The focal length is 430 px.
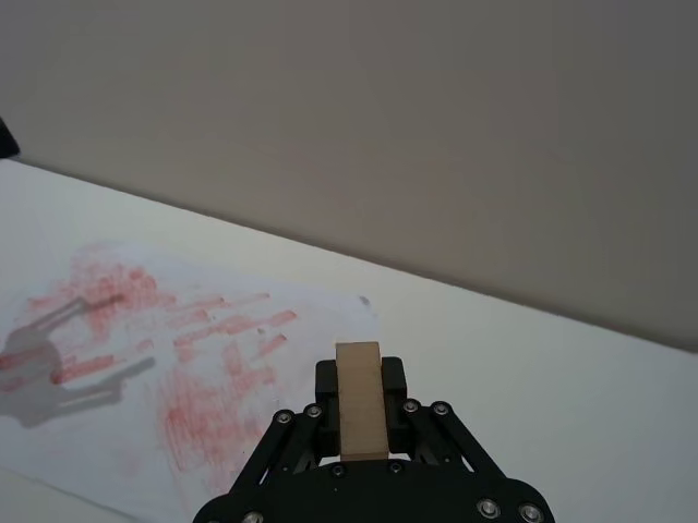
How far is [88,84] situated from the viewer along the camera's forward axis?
446 millimetres

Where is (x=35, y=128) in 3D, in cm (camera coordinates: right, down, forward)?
(-38.6, -16.4, 52.1)

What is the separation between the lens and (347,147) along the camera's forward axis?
1.153 feet

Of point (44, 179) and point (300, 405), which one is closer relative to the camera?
point (300, 405)

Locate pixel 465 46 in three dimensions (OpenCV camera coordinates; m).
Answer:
(0.072, -0.135, 0.267)

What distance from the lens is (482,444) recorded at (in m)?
0.269

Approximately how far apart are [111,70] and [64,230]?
0.166 metres

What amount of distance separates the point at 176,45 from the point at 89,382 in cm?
28.6

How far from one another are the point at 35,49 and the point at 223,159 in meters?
0.233

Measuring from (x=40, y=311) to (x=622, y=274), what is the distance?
458 mm

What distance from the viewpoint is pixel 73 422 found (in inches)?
11.18

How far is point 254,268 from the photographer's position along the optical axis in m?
0.388

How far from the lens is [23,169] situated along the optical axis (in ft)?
1.658

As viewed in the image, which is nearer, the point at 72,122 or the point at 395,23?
the point at 395,23

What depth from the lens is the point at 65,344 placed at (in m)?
0.330

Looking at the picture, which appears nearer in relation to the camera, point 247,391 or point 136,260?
point 247,391

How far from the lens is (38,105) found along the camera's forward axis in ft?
1.621
